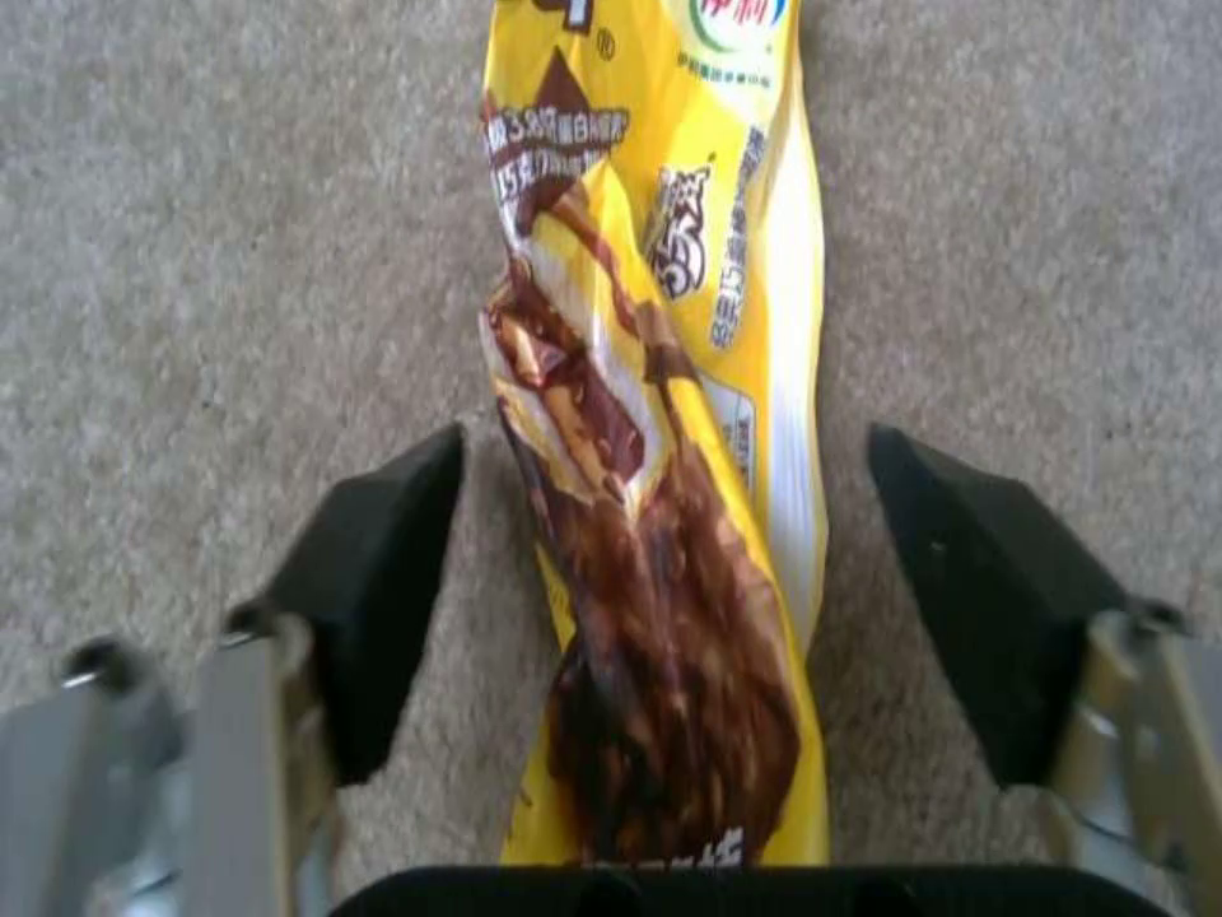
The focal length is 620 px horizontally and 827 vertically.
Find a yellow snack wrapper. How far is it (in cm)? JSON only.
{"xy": [662, 420], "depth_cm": 9.9}
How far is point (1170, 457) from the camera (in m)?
0.13
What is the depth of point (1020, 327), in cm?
13.4
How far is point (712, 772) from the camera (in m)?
0.09
